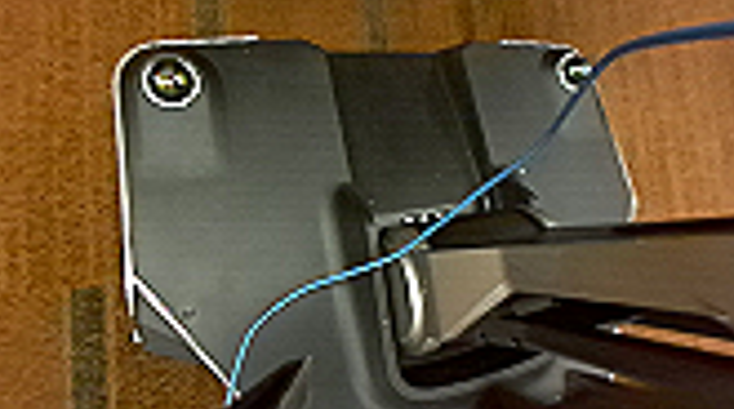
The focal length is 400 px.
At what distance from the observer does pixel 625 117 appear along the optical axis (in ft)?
3.363

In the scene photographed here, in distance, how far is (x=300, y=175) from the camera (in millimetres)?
426

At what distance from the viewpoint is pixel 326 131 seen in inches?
17.69

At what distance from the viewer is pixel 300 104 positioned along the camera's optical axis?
1.473 ft

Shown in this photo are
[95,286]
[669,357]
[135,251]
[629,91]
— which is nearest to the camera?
[669,357]

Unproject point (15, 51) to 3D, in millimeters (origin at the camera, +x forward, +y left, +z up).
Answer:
(606, 532, 233)

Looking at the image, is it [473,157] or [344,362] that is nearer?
[344,362]

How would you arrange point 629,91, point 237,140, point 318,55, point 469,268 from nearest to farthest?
1. point 469,268
2. point 237,140
3. point 318,55
4. point 629,91

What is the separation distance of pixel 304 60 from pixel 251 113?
9.1 cm

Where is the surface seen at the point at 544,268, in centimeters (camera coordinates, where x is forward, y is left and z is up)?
(25.0, -11.0, -4.0)

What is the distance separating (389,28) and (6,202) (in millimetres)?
714

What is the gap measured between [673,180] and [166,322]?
3.990 feet

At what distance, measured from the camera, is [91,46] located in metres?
0.640

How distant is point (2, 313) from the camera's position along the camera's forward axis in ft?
1.882

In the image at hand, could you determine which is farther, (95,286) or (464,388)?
(95,286)

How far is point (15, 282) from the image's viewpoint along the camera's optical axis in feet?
1.908

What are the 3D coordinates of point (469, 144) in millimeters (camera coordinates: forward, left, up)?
(537, -136, 80)

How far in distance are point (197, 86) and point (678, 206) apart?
3.872 feet

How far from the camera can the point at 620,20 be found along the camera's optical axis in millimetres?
1044

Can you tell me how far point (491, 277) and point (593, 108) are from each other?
0.418 m

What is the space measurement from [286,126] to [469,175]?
0.787 feet

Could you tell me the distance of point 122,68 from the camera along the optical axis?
39.3cm

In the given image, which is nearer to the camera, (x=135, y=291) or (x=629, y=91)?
(x=135, y=291)
